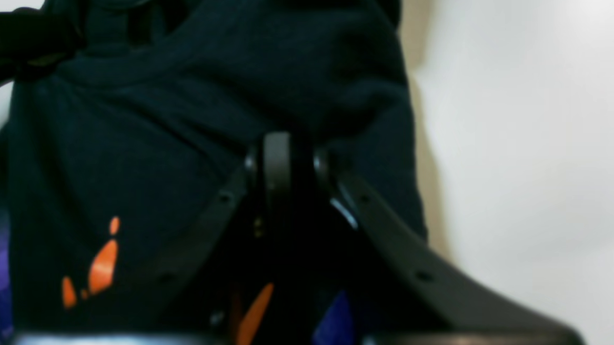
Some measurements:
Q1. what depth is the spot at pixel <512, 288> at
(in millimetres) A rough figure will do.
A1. The range from the camera to the spot at pixel <512, 288> is 94 millimetres.

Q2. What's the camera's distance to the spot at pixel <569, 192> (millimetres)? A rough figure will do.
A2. The spot at pixel <569, 192> is at a depth of 97 millimetres.

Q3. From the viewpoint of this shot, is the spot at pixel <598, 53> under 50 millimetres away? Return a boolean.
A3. False

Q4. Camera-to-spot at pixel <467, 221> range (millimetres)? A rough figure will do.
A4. Looking through the camera, the spot at pixel <467, 221> is about 103 millimetres away.

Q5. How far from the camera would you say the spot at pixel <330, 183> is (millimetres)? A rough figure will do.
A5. Measured from the camera, the spot at pixel <330, 183> is 92 millimetres away.

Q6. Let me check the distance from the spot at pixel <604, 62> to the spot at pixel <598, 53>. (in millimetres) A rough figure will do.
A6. The distance separating the spot at pixel <604, 62> and the spot at pixel <598, 53> is roughly 4 millimetres.

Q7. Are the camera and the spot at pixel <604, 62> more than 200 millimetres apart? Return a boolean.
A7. False

